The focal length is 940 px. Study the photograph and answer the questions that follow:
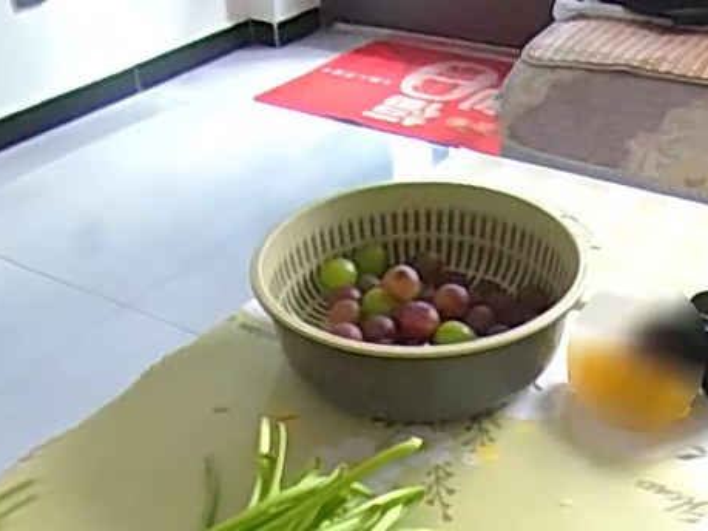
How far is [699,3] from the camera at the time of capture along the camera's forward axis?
1.512 meters

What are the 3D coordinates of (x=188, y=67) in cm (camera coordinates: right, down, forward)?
(-47.0, -56.6, 271.0)

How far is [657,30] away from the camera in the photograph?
1445 mm

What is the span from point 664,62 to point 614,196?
53.0 centimetres

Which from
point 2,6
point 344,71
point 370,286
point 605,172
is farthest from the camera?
point 344,71

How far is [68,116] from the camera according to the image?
7.987 feet

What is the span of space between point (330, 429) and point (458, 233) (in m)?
0.197

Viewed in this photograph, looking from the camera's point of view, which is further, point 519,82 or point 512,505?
point 519,82

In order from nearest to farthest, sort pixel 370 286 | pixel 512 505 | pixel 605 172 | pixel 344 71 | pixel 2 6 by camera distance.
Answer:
pixel 512 505
pixel 370 286
pixel 605 172
pixel 2 6
pixel 344 71

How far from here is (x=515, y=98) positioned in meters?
1.409

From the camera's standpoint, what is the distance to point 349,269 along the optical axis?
0.729 metres

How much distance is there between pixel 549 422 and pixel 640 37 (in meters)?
0.981

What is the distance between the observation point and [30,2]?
2445 mm

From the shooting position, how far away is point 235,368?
67.5cm

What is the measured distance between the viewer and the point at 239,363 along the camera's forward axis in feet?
2.231

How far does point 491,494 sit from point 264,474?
0.463 ft

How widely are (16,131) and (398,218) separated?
1.815 metres

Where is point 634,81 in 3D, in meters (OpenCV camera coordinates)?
(0.398, -0.261, 1.323)

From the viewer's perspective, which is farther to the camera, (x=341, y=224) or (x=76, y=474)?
(x=341, y=224)

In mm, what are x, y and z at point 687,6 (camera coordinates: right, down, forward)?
(544, -422, 1522)

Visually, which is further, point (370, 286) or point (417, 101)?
point (417, 101)

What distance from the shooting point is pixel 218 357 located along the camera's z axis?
68.3cm

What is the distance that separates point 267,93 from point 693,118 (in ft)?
5.053
